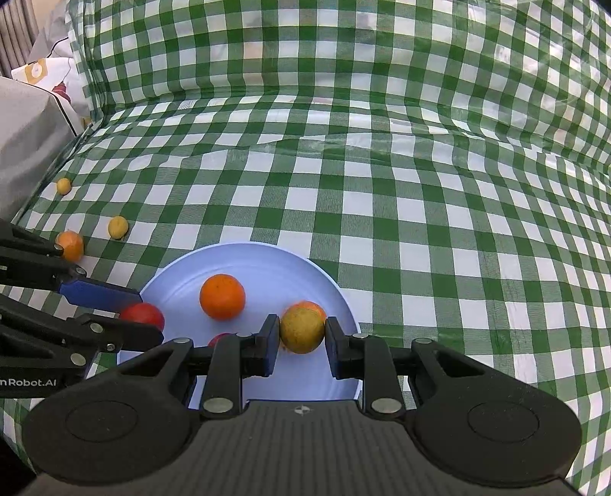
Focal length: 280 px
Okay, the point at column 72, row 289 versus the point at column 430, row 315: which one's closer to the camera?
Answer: point at column 72, row 289
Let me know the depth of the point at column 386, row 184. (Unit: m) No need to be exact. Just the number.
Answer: 0.32
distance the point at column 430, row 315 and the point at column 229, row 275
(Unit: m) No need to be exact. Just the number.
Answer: 0.19
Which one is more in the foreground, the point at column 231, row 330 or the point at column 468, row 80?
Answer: point at column 231, row 330
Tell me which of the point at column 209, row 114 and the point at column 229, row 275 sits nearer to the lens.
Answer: point at column 229, row 275
